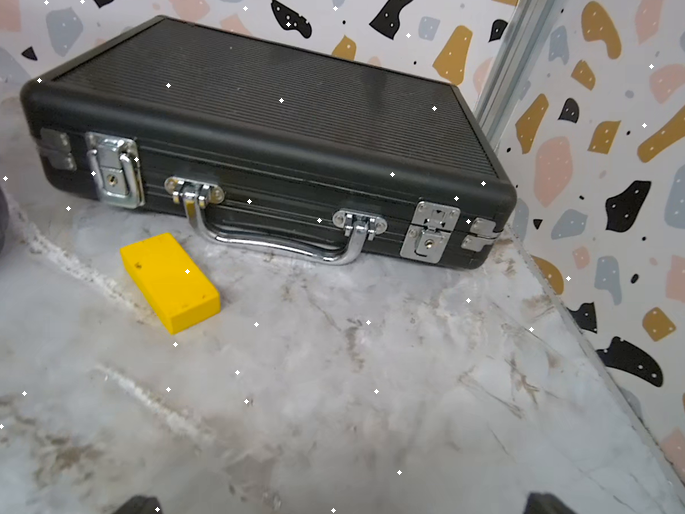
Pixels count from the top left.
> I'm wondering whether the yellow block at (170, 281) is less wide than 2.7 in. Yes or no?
Yes.
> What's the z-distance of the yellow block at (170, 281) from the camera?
Roughly 8.3 in.
